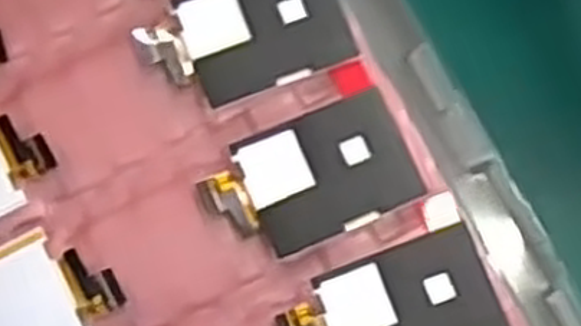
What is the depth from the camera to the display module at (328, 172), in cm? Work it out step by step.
Edge pixels: (248, 205), (403, 140)
Real span across the line of sight: about 4.7 cm
Apparent span = sqrt((403 - 248)^2 + (205 - 140)^2) = 168 px
Focal length: about 1050 px
Depth = focal length * real span / apparent span = 1050 * 4.7 / 168 = 29.4 cm
